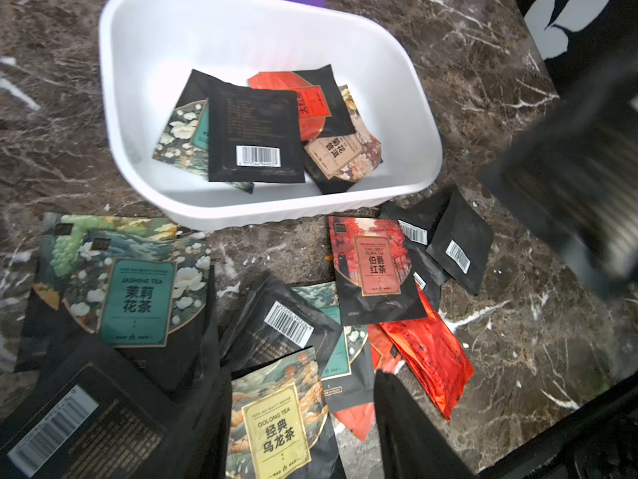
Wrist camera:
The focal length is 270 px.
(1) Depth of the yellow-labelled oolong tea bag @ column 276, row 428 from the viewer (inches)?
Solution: I'd estimate 7.1 inches.
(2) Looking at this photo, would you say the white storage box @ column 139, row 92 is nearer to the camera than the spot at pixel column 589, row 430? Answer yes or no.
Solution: Yes.
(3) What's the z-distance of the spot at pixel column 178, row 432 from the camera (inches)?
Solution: Approximately 2.7 inches.
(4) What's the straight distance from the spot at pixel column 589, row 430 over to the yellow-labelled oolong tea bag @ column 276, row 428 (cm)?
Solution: Roughly 33.9 centimeters in a straight line.
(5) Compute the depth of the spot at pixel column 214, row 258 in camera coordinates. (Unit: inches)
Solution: It's 8.0 inches away.
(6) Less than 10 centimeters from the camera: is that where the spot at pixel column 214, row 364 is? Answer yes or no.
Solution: No.
